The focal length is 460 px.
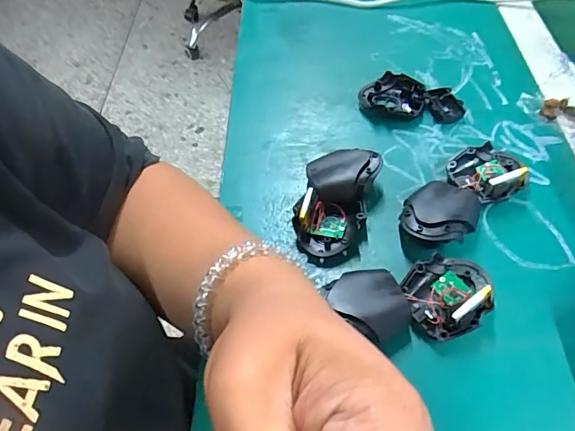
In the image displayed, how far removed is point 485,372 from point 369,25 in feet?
1.32

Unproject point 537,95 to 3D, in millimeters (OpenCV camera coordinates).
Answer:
(236, -114, 432)

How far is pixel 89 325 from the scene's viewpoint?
0.19 metres

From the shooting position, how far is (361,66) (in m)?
0.48

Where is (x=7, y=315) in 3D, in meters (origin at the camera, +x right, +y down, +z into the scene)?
(-0.105, 0.038, 0.172)

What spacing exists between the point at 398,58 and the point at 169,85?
142.2 cm

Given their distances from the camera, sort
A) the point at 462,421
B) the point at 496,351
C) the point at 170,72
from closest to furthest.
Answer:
the point at 462,421 < the point at 496,351 < the point at 170,72

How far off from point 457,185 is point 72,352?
29.5 cm

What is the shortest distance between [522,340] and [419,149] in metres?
0.18

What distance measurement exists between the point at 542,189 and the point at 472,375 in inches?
6.71

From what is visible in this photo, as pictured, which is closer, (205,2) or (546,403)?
(546,403)

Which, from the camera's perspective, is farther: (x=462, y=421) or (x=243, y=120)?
(x=243, y=120)

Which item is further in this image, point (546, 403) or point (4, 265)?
point (546, 403)

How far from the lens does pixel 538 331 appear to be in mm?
299

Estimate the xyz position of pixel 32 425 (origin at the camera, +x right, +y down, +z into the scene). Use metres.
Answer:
(-0.089, 0.073, 0.159)

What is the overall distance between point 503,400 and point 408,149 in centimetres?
21.5

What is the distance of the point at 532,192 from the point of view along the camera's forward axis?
14.38 inches

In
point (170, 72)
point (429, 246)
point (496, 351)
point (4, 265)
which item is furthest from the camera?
point (170, 72)

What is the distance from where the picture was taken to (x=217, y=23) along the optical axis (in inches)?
72.23

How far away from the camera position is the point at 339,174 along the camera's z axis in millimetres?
357

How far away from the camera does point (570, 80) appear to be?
1.408 ft

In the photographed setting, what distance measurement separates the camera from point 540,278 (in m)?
0.32

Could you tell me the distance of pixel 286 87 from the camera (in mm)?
476
